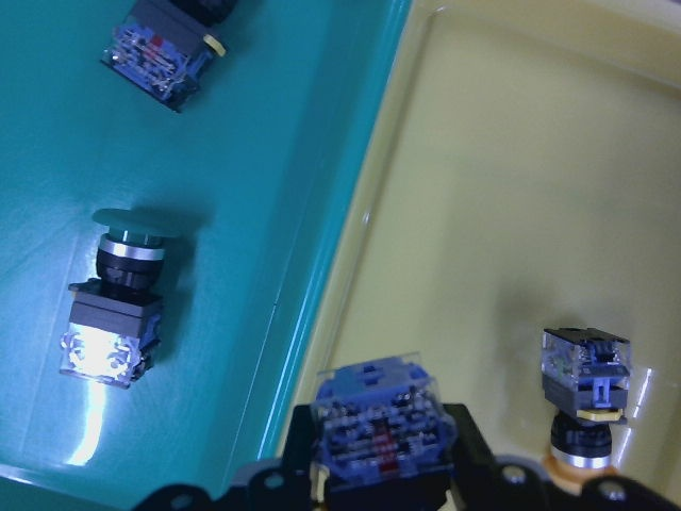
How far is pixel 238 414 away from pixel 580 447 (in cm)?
17.6

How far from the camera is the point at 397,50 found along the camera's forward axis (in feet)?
0.75

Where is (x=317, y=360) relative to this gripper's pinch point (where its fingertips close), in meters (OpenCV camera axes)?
(-0.025, -0.004, 0.095)

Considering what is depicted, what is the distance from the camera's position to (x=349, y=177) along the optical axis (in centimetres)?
23.0

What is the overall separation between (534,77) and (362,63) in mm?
98

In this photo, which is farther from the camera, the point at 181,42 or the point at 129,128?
the point at 129,128

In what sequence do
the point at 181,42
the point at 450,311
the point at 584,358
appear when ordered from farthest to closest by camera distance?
the point at 450,311 > the point at 584,358 > the point at 181,42

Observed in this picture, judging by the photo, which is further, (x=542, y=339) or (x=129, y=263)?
(x=542, y=339)

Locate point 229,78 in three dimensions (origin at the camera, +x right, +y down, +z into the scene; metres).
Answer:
(-0.058, -0.090, 0.252)

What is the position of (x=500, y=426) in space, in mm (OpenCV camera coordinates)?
(89, 96, 280)

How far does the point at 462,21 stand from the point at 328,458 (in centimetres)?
22.9

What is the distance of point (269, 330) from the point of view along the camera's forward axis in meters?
0.26

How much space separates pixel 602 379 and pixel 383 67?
18.5cm

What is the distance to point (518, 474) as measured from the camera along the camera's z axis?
0.11 meters

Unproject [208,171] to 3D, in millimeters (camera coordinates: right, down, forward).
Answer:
(-69, -43, 254)

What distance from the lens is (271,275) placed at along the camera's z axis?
0.26 meters

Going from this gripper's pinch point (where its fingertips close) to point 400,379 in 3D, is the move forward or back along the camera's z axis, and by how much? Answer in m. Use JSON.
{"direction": "back", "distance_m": 0.021}

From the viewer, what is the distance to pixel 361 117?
0.23 metres

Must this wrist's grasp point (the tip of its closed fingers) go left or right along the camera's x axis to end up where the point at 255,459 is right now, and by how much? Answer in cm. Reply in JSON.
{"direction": "left", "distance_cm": 5.4}

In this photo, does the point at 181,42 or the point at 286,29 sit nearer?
the point at 181,42

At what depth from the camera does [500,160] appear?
0.27 m

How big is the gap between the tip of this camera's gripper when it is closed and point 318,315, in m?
0.09

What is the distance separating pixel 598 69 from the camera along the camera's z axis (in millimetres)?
266

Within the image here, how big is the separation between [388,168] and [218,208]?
9.1 centimetres

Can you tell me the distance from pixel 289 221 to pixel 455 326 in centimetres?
10.7

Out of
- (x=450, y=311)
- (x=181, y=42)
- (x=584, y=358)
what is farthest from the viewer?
(x=450, y=311)

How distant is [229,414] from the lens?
0.26m
